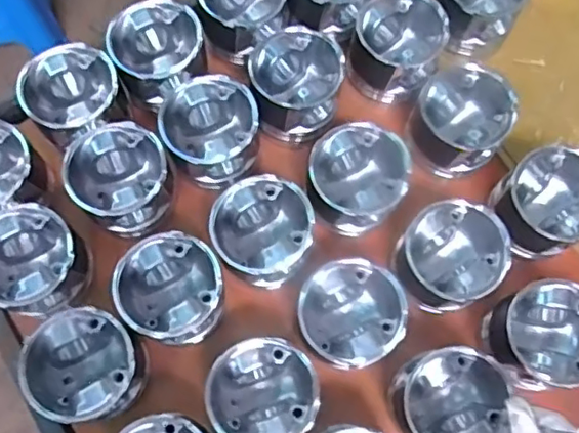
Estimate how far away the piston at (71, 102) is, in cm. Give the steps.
Endpoints: (25, 114), (115, 67)
Actual size ≈ 10.5 cm
Size in pixels = √((115 − 25)² + (114 − 67)²) = 102 px
Focal length ≈ 620 px
Depth = focal length × actual size ÷ size in pixels = 620 × 10.5 ÷ 102 = 63.8 cm
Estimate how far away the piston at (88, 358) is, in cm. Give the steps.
Endpoints: (18, 374), (144, 374)
Actual size ≈ 11.3 cm
Size in pixels = 144 − 18 = 126 px
Depth = focal length × actual size ÷ size in pixels = 620 × 11.3 ÷ 126 = 55.6 cm
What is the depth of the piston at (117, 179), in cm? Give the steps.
Endpoints: (123, 120), (124, 237)
Actual size ≈ 11.5 cm
Size in pixels = √((124 − 123)² + (237 − 120)²) = 117 px
Depth = focal length × actual size ÷ size in pixels = 620 × 11.5 ÷ 117 = 60.9 cm
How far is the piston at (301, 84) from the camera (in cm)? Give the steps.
Endpoints: (296, 25), (296, 143)
Actual size ≈ 12.2 cm
Size in pixels = 143 − 25 = 118 px
Depth = focal length × actual size ÷ size in pixels = 620 × 12.2 ÷ 118 = 64.1 cm
